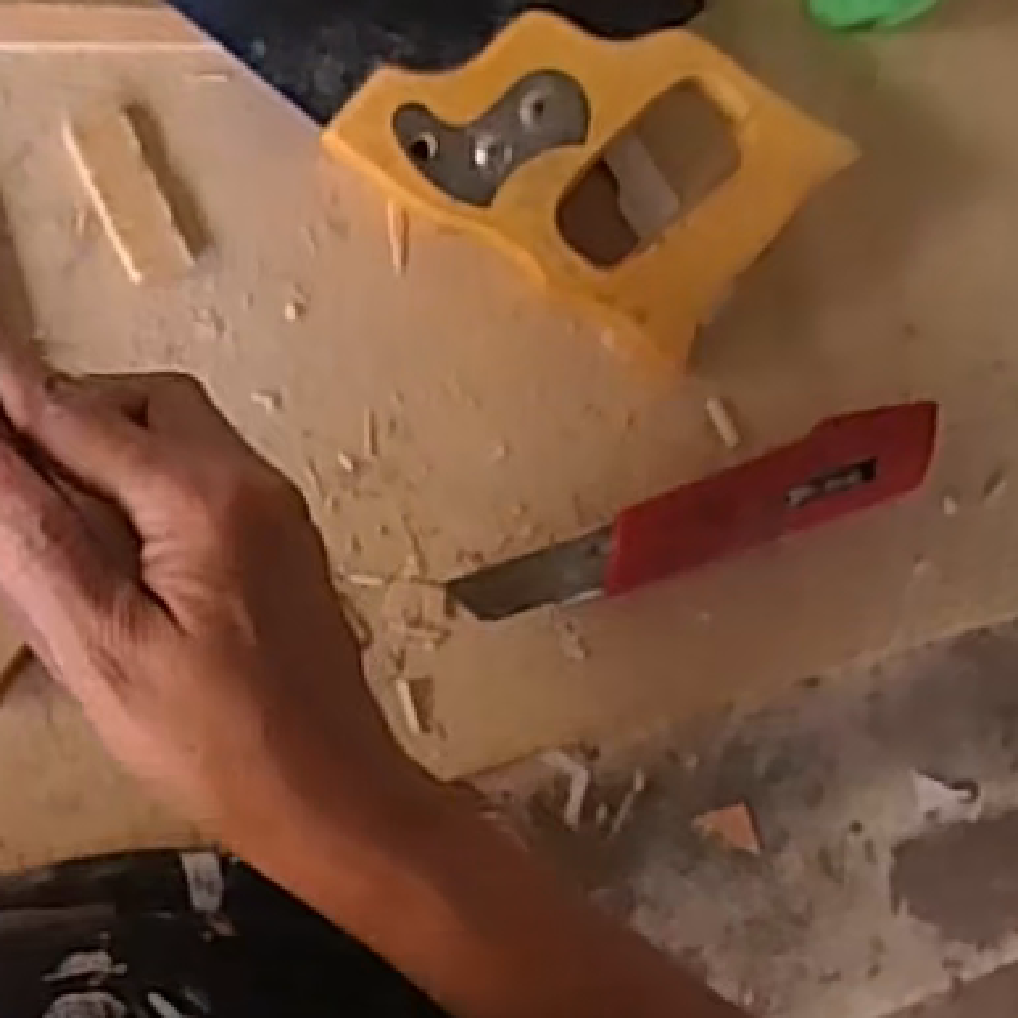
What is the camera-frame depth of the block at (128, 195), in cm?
48.4
